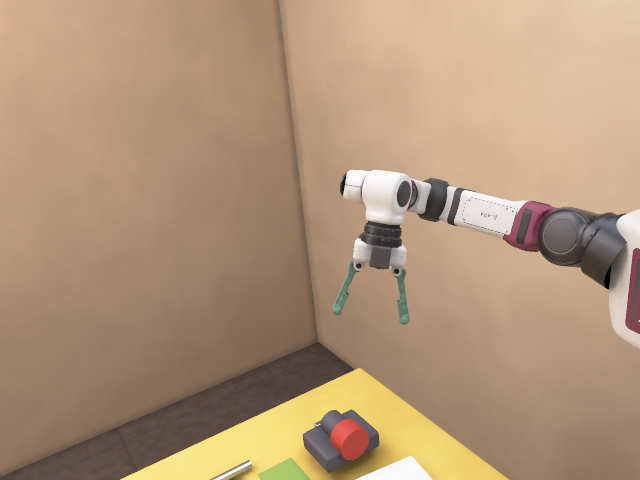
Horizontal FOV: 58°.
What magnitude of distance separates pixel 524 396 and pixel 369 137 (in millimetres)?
1024

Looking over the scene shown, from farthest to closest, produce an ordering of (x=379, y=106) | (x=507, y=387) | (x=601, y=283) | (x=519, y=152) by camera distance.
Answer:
(x=379, y=106) > (x=507, y=387) > (x=519, y=152) > (x=601, y=283)

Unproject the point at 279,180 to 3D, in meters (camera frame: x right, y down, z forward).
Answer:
(-0.183, -0.268, 2.616)

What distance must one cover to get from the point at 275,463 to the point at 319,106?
1523mm

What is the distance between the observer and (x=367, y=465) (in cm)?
118.0

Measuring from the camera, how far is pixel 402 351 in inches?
91.85

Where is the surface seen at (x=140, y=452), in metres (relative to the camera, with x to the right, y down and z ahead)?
(-0.726, 0.860, 2.346)

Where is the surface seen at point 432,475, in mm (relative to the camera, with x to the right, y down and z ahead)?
(221, 462, 1138)

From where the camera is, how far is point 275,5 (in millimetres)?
2387

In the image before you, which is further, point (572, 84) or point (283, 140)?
point (283, 140)

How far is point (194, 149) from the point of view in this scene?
2365mm

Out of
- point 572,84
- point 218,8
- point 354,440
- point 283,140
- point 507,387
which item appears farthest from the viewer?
point 283,140

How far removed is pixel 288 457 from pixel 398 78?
4.048 ft

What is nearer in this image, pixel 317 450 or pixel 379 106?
pixel 317 450

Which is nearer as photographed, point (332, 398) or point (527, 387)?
point (332, 398)

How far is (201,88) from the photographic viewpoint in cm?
231.4

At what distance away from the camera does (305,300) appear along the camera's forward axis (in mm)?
2877

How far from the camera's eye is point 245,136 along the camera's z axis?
2470 mm

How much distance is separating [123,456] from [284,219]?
3.950 ft

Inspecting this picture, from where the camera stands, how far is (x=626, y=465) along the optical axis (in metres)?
1.546

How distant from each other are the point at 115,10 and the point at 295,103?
79.6 cm

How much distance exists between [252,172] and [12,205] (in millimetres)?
943

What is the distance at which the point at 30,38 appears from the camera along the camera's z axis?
1956 millimetres
